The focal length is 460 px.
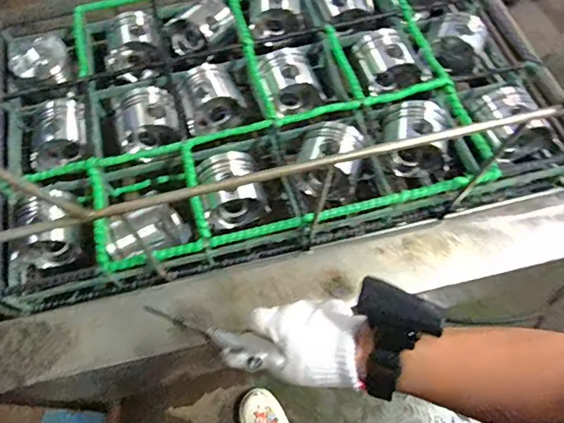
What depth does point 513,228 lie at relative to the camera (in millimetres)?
678

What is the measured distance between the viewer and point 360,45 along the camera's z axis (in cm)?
76.7

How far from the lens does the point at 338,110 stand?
2.208 feet

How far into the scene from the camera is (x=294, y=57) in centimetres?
72.8

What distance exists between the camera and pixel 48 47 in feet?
2.33

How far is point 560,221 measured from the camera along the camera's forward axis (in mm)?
685

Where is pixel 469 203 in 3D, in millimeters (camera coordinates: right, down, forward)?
(272, -15, 716)

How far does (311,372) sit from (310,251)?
238 mm

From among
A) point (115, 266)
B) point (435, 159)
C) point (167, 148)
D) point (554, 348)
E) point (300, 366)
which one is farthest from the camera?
point (435, 159)

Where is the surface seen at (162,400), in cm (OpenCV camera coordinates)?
(-32.2, 49.4, 122.3)

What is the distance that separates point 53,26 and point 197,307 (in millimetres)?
616

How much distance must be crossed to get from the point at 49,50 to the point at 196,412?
3.148ft

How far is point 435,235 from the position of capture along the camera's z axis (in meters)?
0.66

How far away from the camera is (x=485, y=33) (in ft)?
2.52

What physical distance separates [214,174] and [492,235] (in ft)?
1.28

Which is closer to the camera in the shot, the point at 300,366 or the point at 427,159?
the point at 300,366

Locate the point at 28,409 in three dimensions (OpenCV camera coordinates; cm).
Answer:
(-35.1, 27.2, 62.1)

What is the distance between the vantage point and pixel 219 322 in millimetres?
589

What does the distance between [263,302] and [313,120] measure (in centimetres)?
26.9

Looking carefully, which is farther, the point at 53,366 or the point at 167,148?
the point at 167,148

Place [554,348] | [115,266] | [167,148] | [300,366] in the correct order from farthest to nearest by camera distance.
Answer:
1. [167,148]
2. [115,266]
3. [300,366]
4. [554,348]

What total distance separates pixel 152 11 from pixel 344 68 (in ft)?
1.14

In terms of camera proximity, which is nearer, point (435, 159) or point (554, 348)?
point (554, 348)
